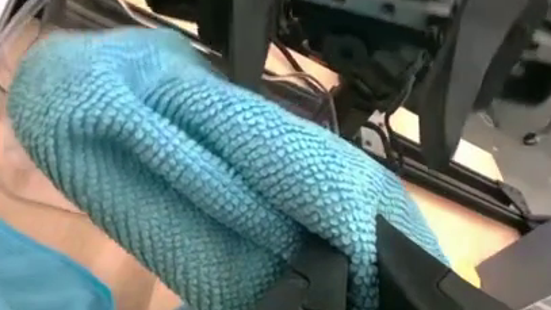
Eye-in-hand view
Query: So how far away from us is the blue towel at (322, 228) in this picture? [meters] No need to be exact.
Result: It's 0.09 m away.
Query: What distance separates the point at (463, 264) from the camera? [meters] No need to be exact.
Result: It's about 0.53 m away.
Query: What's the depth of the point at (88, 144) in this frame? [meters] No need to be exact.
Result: Estimated at 0.09 m.
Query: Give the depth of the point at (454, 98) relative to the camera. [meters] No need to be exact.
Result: I'd estimate 0.15 m.
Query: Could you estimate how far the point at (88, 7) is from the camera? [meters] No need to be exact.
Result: Looks like 0.47 m.
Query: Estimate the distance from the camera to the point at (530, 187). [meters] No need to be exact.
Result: Roughly 2.74 m from the viewpoint.
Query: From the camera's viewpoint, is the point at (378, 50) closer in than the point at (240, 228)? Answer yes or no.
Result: No.
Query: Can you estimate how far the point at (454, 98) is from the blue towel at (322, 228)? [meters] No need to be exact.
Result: It comes to 0.09 m.
